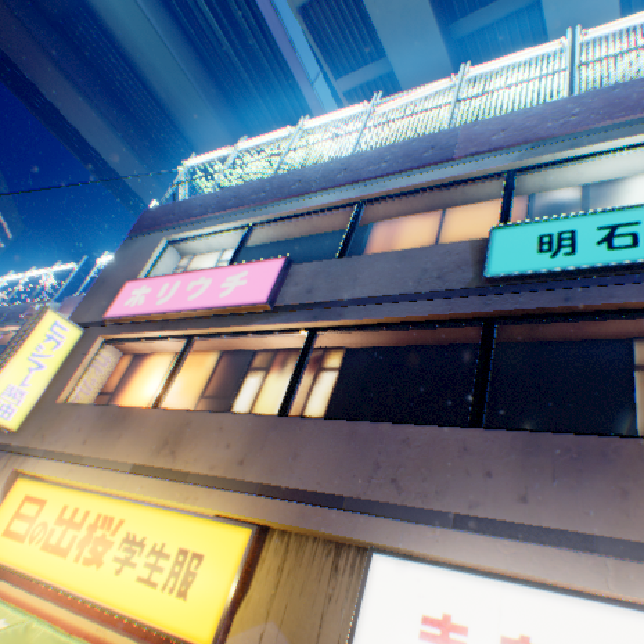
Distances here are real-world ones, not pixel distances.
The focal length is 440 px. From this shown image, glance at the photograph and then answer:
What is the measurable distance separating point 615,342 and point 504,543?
2938 millimetres

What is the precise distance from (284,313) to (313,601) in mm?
4314

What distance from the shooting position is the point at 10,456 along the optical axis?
8706mm

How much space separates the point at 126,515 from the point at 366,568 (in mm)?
3925

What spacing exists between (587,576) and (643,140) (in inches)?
234

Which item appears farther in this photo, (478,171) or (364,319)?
(478,171)

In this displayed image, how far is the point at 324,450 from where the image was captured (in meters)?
5.38

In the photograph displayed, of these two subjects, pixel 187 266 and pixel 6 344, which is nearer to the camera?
pixel 187 266

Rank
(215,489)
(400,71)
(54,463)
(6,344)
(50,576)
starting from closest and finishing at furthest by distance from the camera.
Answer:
(215,489)
(50,576)
(54,463)
(400,71)
(6,344)

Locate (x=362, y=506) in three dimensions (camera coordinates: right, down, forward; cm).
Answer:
(45, 204, 469)

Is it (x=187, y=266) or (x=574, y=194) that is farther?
(x=187, y=266)

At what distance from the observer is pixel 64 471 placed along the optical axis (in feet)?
25.0

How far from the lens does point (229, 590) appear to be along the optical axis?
16.2 feet

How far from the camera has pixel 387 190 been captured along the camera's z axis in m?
8.30

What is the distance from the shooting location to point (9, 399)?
29.8 ft

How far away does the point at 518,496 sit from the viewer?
398cm

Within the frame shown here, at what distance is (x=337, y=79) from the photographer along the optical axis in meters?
21.1

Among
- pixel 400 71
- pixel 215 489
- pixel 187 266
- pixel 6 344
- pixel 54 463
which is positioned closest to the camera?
pixel 215 489

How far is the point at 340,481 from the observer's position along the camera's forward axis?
501 centimetres

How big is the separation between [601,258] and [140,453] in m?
7.02

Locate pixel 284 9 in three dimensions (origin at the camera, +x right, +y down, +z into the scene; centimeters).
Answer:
(-160, -1441, 2241)

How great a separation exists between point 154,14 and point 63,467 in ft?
69.8

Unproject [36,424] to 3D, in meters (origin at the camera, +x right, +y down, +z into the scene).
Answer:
(-5.53, 2.05, 8.98)
